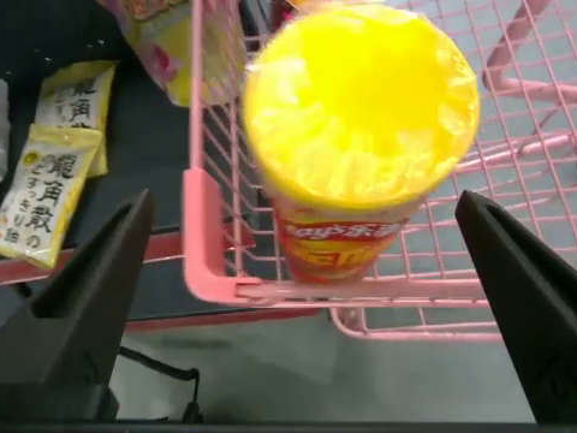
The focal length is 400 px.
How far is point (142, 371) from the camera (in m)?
0.936
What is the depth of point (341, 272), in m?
0.197
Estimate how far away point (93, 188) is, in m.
0.525
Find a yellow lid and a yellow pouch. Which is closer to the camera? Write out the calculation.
Yellow lid: pixel (362, 90), depth ≈ 11.0 cm
Yellow pouch: pixel (39, 206), depth ≈ 51.2 cm
Compare the depths: 11.0 < 51.2
Answer: yellow lid
